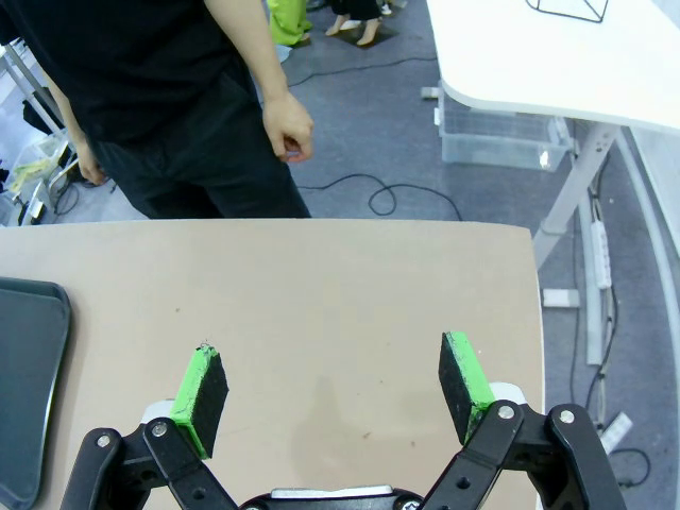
Give the depth of the spot at pixel 565,245 relative to the camera. In camera coordinates, the spot at pixel 565,245 has a depth of 123cm.
How far apart, point to point, are the spot at pixel 516,213 and the spot at pixel 67,277? The segment joining the spot at pixel 516,213 and the spot at pixel 67,277 has a length of 130cm.
How much distance separates the camera from the spot at pixel 44,204? The camera's distance to the spot at pixel 44,204 comes out to 184cm.
How distant is the spot at pixel 431,200 from the spot at pixel 565,245? A straight line from the spot at pixel 565,245 to the spot at pixel 431,200 would be 52cm long.
What is the depth value of the spot at pixel 431,200? From the lens, the spot at pixel 431,200 is about 134cm away.
Next: the spot at pixel 598,486 or the spot at pixel 379,186, which is closer to the camera? Comparing the spot at pixel 598,486 and the spot at pixel 379,186, the smaller distance from the camera belongs to the spot at pixel 598,486.
How far back from the lens is the spot at pixel 516,213? Judging by eye, the spot at pixel 516,213 is 126cm from the camera.
For this image, determine the depth of the spot at pixel 67,277. The spot at pixel 67,277 is at a depth of 38cm.
